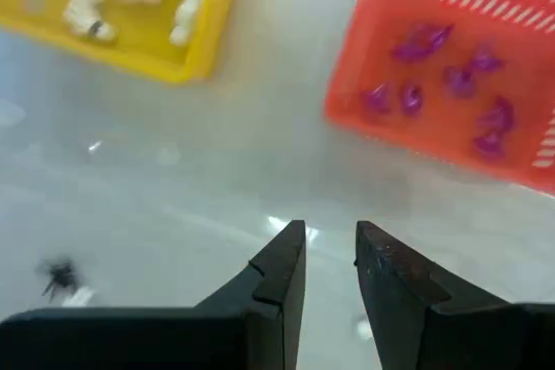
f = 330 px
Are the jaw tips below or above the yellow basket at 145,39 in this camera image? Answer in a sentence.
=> The jaw tips appear below the yellow basket at 145,39 in the camera image.
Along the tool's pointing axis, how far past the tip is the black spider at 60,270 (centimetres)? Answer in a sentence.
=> Measured along the approach axis, the fingertips are short of the black spider at 60,270 by 11.7 cm.
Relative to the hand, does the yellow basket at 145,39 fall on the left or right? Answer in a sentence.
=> Horizontally, the yellow basket at 145,39 is offset from the gripper to the left.
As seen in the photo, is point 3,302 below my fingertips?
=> Yep.
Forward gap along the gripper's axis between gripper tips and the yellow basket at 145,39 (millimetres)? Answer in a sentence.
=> Counting only the direction the gripper points, the yellow basket at 145,39 is ahead of the jaw tips by 158 mm.
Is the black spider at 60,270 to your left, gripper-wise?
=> yep
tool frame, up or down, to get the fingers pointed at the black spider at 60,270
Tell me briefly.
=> Move down.
